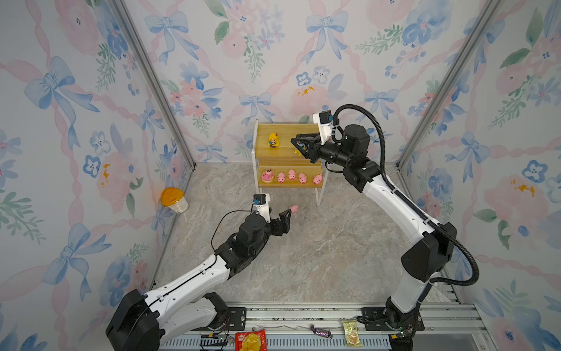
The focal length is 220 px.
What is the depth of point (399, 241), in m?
0.94
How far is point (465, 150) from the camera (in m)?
0.83
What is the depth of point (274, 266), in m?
0.88
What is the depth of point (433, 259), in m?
0.47
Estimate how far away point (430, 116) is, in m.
0.99
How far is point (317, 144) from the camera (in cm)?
62.7
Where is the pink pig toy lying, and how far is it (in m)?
(302, 178), 0.928 m
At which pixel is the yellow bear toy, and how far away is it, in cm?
(273, 137), 78.7 cm
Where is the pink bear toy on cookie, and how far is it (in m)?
(267, 176), 0.924 m
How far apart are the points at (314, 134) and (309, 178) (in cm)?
28.9
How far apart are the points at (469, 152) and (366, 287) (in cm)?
63.5
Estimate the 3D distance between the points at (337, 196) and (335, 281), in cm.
41.2
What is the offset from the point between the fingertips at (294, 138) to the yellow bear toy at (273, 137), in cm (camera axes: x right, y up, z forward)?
-7.2, 2.2, 7.9
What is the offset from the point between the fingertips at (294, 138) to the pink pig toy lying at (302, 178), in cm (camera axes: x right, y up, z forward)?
4.6, -12.2, 22.0
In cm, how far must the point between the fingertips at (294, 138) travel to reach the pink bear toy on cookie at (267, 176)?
26.5
